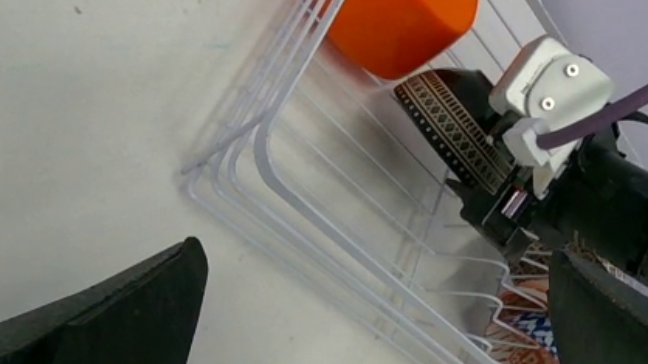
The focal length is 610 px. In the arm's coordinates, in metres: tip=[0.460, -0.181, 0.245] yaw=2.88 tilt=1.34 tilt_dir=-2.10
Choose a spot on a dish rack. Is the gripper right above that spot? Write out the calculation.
Dish rack: at (317, 169)
Where the gripper would land: (45, 324)
Offset right in the image ≈ 0.163 m
Offset up in the image ≈ 0.127 m
Image right, in the arm's axes = (cos(yaw), sin(yaw)) = (cos(2.88), sin(2.88)) = (-0.966, 0.259)
Image up, in the arm's axes = (-sin(yaw), cos(yaw)) = (-0.259, -0.966)
Move = offset right * image right + offset up * image up = 0.163 * (-0.966, 0.259) + 0.127 * (-0.259, -0.966) = (-0.190, -0.080) m
Goal = tip + move = (0.460, -0.181) + (-0.190, -0.080) = (0.270, -0.261) m
Length of the move = sqrt((-0.190)^2 + (-0.080)^2) = 0.206 m
Lined up (within 0.02 m)? 0.206 >= 0.02, so no
